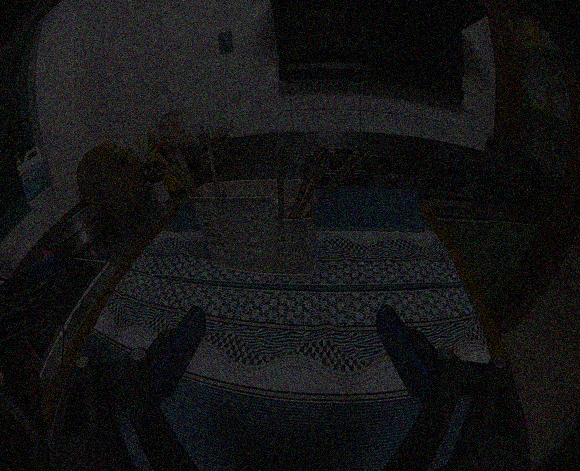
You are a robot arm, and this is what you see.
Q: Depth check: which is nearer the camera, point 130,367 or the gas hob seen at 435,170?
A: point 130,367
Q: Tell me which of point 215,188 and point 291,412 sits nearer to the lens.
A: point 291,412
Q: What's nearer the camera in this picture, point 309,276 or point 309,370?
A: point 309,370
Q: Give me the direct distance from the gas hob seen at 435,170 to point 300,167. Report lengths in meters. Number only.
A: 0.569
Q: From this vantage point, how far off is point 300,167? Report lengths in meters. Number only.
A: 0.883
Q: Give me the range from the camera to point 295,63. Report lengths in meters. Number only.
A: 0.741
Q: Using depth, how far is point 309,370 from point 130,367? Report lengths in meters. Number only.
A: 0.233
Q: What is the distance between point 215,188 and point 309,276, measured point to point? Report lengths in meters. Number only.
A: 0.217
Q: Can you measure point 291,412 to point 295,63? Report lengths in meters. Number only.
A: 1.131
